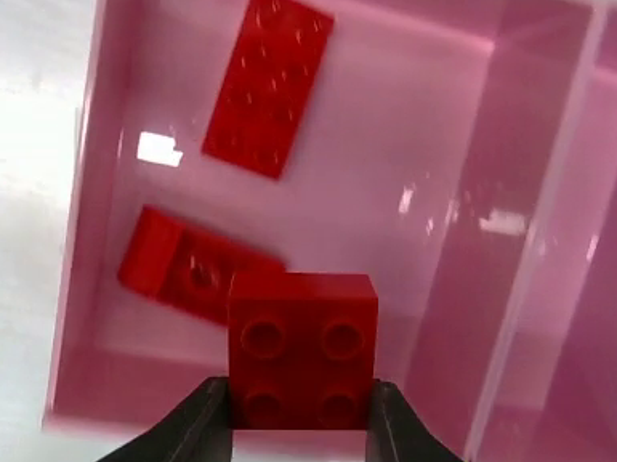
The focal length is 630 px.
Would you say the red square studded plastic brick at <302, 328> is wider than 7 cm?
No.
